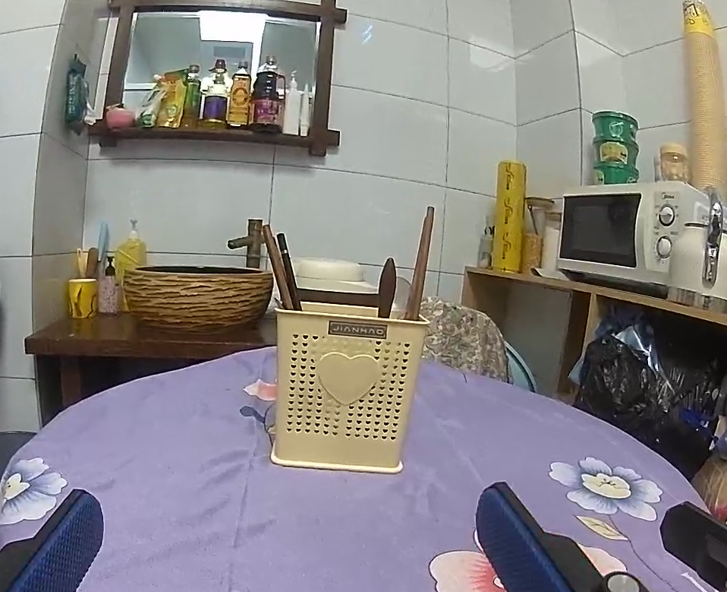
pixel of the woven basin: (197, 296)
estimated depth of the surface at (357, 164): 150.0 centimetres
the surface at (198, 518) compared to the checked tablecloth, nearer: Checked tablecloth not found
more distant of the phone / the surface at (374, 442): Not visible
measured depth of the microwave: 105.2 centimetres
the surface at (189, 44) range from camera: 129.8 centimetres
